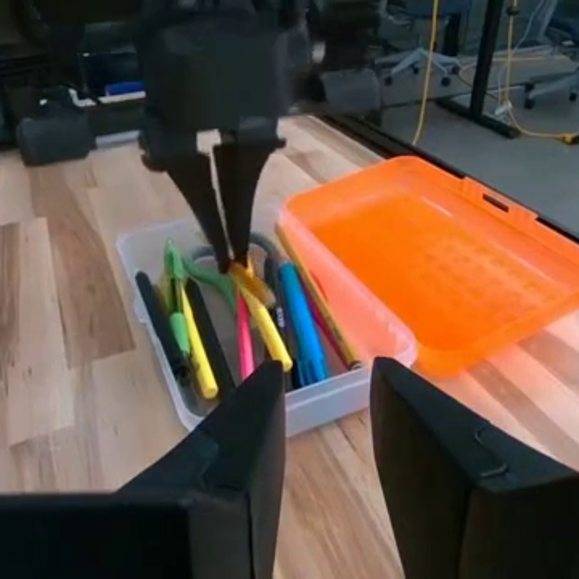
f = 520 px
Camera-to-yellow pen seen at (203, 369) range? Answer in cm. Reply in plain English. The depth is 30 centimetres.
My fingers vs the yellow pen seen at (203, 369): how far apart, left to right? Answer in cm. Reply in plain English. Approximately 5 centimetres left.
